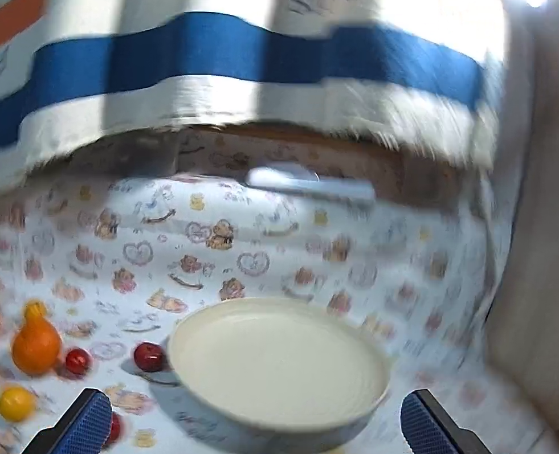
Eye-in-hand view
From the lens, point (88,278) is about 15 in away.
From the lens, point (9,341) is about 10 in away.
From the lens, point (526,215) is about 15 in away.
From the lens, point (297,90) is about 16 in away.
